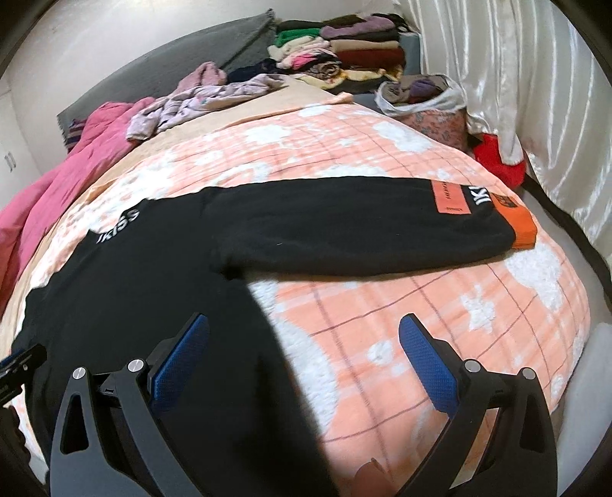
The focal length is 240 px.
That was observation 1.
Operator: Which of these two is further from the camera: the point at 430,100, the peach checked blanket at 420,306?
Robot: the point at 430,100
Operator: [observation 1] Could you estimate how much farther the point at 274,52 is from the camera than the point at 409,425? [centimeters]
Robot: 121.4 centimeters
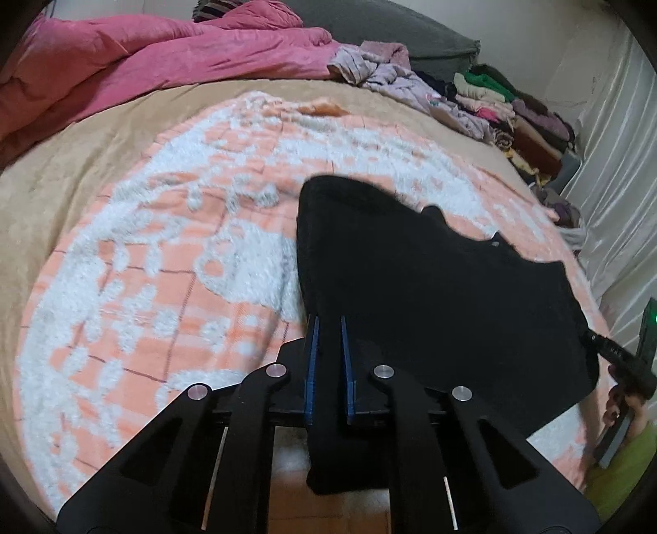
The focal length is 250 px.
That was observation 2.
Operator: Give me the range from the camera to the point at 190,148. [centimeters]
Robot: 24.9 centimeters
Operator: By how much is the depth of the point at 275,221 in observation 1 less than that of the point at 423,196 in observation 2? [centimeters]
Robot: 9.0 centimeters
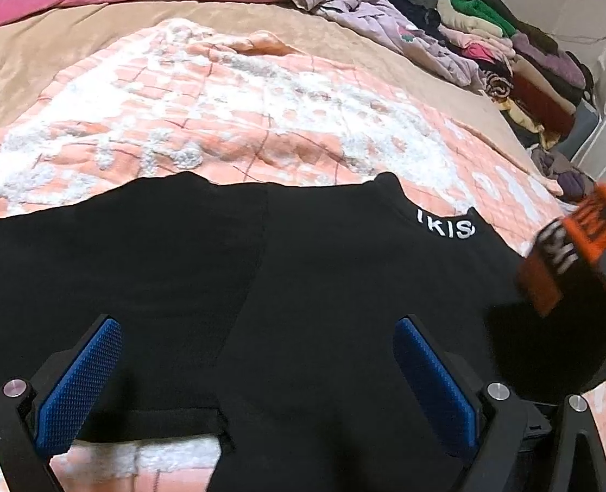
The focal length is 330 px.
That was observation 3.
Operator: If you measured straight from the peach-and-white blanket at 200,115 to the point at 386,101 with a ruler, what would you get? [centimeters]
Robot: 30.9 centimeters
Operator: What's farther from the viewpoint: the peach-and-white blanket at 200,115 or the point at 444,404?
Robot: the peach-and-white blanket at 200,115
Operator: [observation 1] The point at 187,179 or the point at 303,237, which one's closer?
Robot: the point at 303,237
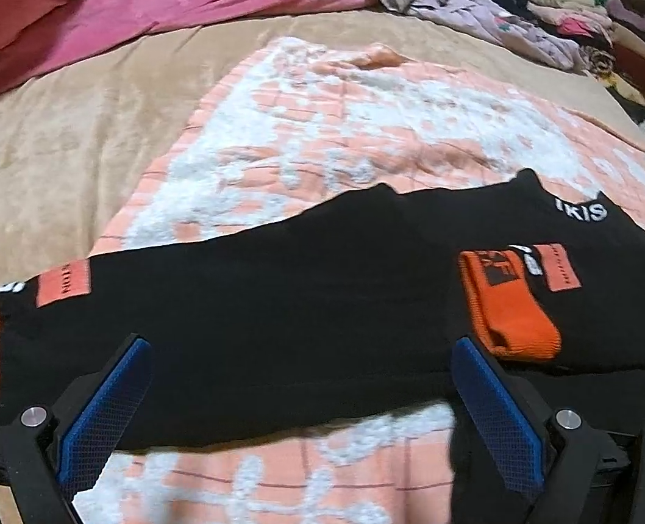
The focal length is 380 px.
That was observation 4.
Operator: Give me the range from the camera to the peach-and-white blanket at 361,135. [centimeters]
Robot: 35.9 centimeters
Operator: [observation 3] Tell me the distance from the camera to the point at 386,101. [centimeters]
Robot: 47.2 centimeters
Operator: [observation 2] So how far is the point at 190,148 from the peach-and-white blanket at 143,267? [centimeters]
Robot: 17.5 centimeters
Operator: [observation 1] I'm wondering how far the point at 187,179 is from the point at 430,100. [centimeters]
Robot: 129.9 centimeters
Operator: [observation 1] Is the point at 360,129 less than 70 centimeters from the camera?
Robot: yes
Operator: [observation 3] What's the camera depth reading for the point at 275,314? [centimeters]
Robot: 18.6 centimeters
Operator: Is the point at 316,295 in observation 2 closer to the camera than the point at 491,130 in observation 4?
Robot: yes
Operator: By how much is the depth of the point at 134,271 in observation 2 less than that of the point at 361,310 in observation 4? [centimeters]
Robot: 7.2 centimeters
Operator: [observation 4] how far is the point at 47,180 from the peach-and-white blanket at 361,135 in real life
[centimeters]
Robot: 30.9 centimeters
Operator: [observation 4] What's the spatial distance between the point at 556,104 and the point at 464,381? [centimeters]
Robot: 72.8 centimeters
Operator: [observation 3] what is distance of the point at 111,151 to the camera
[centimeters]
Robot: 20.5 centimeters
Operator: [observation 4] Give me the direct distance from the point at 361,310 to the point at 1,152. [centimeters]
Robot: 41.2 centimeters
